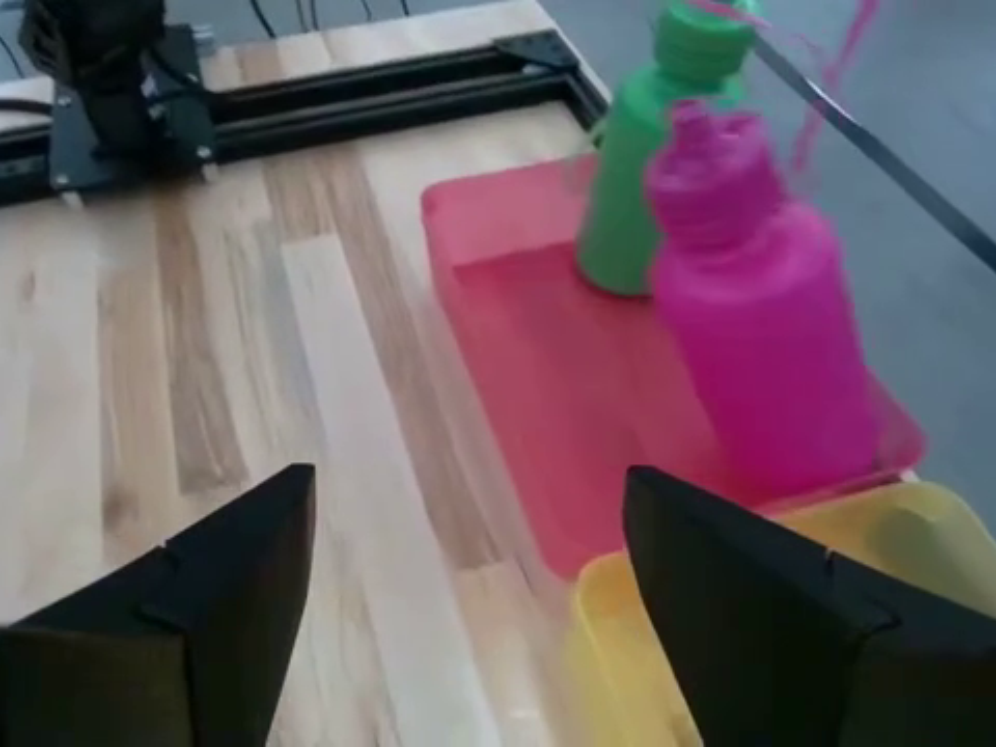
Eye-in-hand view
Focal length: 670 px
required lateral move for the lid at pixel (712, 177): right
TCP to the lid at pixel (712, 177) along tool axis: 18.5 cm
